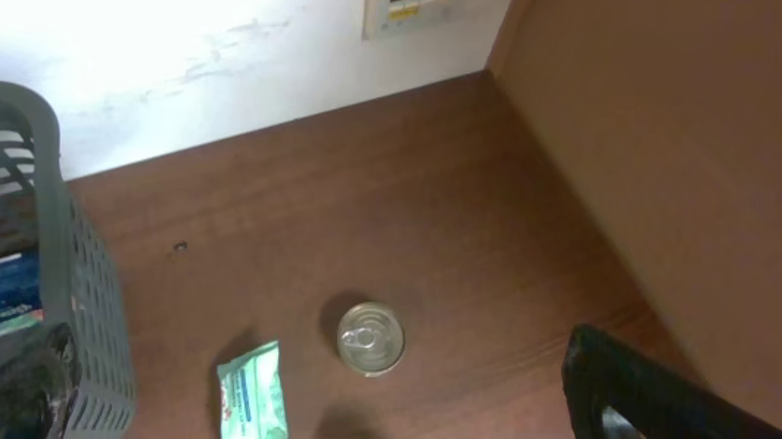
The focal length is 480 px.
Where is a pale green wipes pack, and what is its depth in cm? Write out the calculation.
Location: (251, 389)
Endpoints: (221, 394), (280, 390)
Span in pixels = √((280 - 221)² + (394 - 390)²) = 59 px
Physical span ≈ 6.0 cm
Distance from the camera = focal length · physical span / span in pixels = 480 · 6.0 / 59 = 48.8 cm
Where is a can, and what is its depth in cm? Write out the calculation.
Location: (373, 342)
Endpoints: (371, 302), (371, 376)
Span in pixels = 376 - 302 = 74 px
Physical span ≈ 7.7 cm
Distance from the camera = focal length · physical span / span in pixels = 480 · 7.7 / 74 = 49.9 cm
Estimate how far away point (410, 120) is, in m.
0.720
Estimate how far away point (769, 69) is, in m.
0.393
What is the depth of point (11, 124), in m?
0.382
